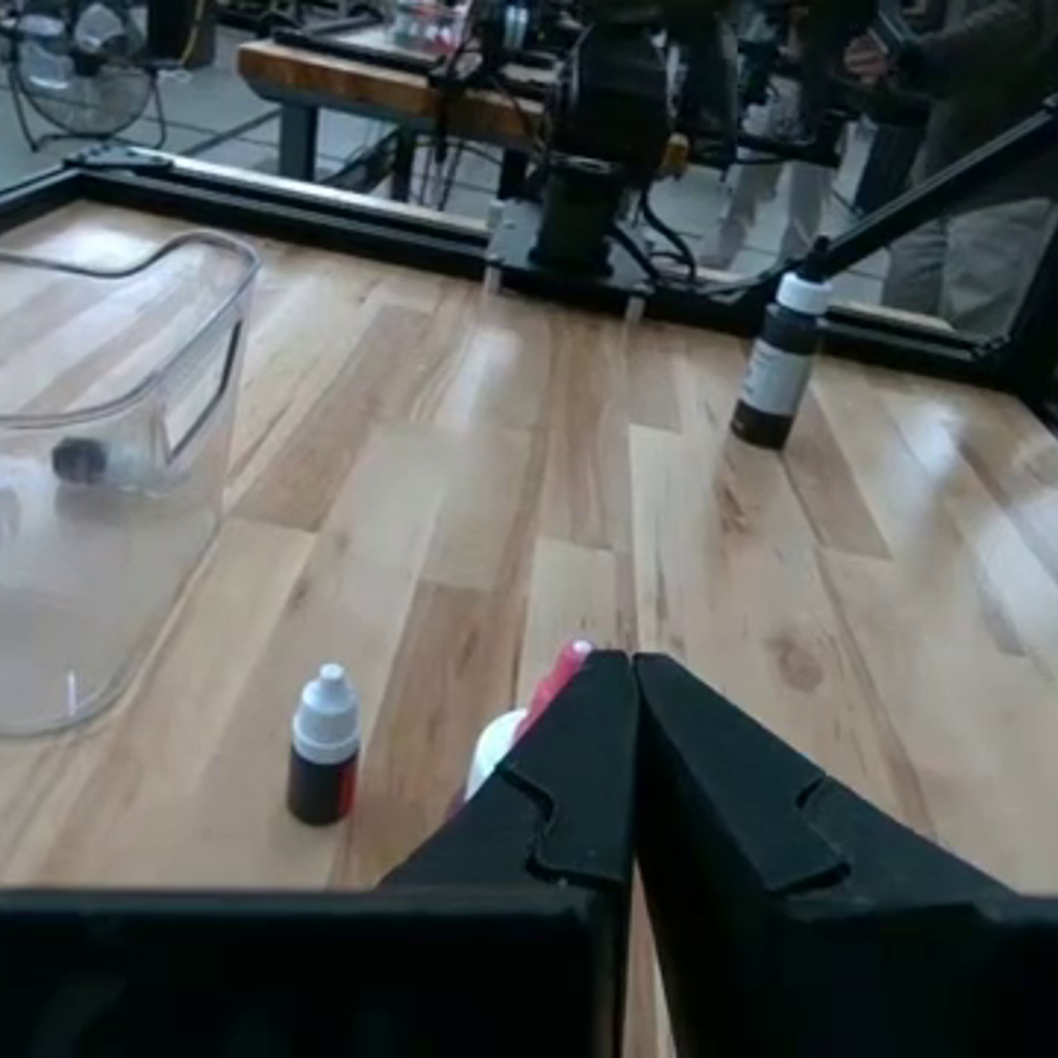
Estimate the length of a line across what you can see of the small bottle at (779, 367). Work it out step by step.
Physical size ~ 9.7 cm
Endpoints: (757, 445), (805, 279)
Size in pixels = sqrt((805 - 757)**2 + (445 - 279)**2) = 173 px
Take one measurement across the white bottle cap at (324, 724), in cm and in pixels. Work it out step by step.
Physical size ~ 2.7 cm
Endpoints: (324, 665), (324, 762)
Size in pixels = 762 - 665 = 97 px
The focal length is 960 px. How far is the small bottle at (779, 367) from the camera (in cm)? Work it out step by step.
Depth = focal length * physical size / size in pixels = 960 * 9.7 / 173 = 53.8 cm
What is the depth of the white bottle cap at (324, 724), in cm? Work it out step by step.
Depth = focal length * physical size / size in pixels = 960 * 2.7 / 97 = 26.7 cm
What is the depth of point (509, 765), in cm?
7.5
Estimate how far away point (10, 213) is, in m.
0.624
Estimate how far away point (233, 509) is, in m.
0.394
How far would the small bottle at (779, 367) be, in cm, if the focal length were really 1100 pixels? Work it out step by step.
Depth = focal length * physical size / size in pixels = 1100 * 9.7 / 173 = 61.7 cm
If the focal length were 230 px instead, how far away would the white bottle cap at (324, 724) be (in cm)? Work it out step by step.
Depth = focal length * physical size / size in pixels = 230 * 2.7 / 97 = 6.4 cm
